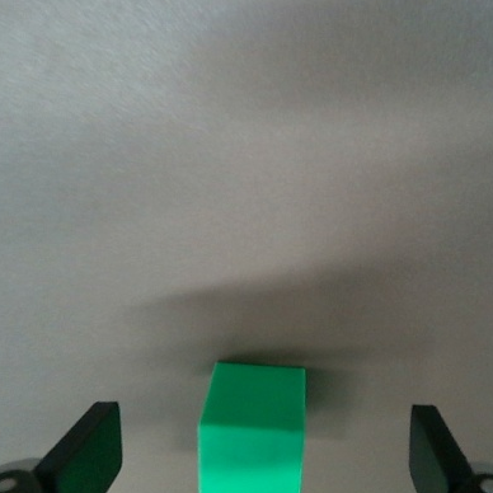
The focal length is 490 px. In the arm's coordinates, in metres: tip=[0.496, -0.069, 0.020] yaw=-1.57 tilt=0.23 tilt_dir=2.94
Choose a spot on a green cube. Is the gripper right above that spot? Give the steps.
Green cube: pixel (252, 421)
Spot straight below the gripper: (266, 435)
Gap right in the picture ≈ -0.003 m
Gap up in the picture ≈ 0.012 m
Picture right, in the arm's axes = (cos(yaw), sin(yaw)) = (cos(-1.57), sin(-1.57)) = (0.001, -1.000)
Picture up, in the arm's axes = (-sin(yaw), cos(yaw)) = (1.000, 0.001)
Move = gap right * picture right + gap up * picture up = -0.003 * (0.001, -1.000) + 0.012 * (1.000, 0.001) = (0.012, 0.003) m
New position = tip + move = (0.496, -0.069) + (0.012, 0.003) = (0.508, -0.066) m
Length of the move = sqrt(0.012^2 + 0.003^2) = 0.012 m
Lined up (within 0.02 m)? 0.012 < 0.02, so yes
